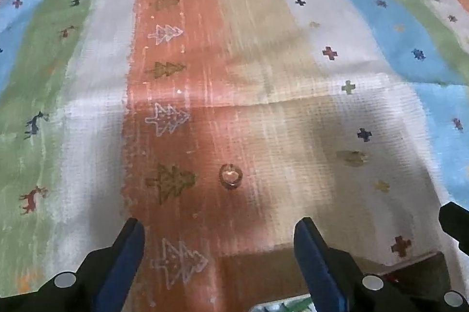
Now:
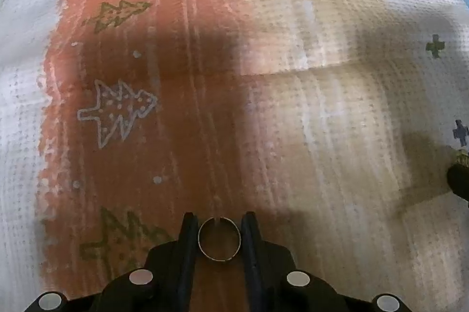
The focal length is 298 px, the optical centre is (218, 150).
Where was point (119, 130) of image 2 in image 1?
[168, 129]
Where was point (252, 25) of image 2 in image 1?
[239, 80]
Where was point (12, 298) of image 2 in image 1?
[93, 214]
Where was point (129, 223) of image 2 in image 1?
[173, 170]
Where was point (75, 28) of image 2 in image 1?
[141, 74]
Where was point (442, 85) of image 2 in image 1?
[350, 109]
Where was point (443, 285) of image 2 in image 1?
[352, 217]
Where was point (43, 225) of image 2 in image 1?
[123, 172]
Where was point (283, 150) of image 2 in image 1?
[251, 140]
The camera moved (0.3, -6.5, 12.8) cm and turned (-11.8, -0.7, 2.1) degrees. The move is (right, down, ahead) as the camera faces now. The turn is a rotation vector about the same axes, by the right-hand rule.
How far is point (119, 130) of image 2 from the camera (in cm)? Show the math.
Same point in image 1: (168, 129)
Lens distortion: too large to triangulate
Depth by eye ≈ 13.5 cm
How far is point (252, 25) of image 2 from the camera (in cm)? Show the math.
Same point in image 1: (239, 80)
Lens distortion: too large to triangulate
Depth by eye ≈ 14.9 cm
